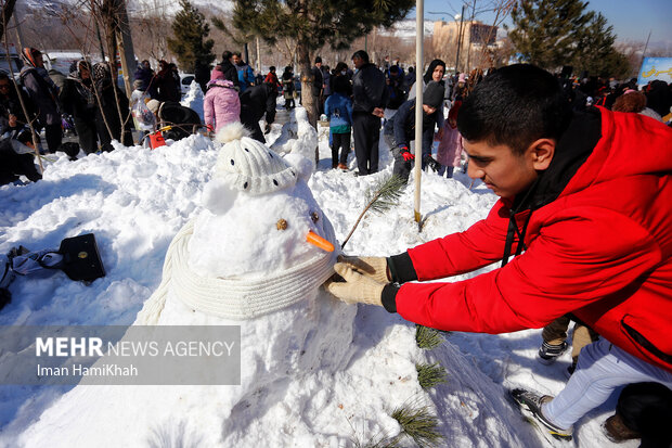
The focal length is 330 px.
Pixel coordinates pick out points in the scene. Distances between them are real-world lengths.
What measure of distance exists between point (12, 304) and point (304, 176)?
112 inches

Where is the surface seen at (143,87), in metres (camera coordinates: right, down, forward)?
(-4.08, -2.90, 6.98)

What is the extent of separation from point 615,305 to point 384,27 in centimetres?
626

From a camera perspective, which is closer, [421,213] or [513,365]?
[513,365]

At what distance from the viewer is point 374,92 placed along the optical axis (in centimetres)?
511

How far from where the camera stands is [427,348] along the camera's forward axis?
1702mm

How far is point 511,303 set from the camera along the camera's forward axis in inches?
48.1

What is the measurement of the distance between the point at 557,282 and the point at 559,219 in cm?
22

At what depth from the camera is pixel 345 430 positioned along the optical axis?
1.34 m

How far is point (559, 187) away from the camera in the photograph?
3.73ft

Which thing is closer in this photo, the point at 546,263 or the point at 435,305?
the point at 546,263

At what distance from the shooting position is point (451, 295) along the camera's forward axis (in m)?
1.33

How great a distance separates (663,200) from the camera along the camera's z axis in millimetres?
1073

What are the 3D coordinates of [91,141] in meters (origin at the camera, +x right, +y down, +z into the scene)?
(-4.50, -1.52, 6.06)

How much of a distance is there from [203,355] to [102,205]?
10.6ft

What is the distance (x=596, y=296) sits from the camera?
45.9 inches

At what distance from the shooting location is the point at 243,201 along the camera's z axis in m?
1.21

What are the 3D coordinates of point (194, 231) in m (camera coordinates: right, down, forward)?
(-0.58, 0.03, 1.34)

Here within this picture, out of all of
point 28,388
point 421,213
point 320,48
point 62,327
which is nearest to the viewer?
point 28,388

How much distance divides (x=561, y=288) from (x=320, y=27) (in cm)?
614

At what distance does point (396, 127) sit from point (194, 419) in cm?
395

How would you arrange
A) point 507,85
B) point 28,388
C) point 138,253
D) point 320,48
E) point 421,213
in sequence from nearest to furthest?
point 507,85, point 28,388, point 138,253, point 421,213, point 320,48

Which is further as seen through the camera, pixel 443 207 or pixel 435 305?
pixel 443 207
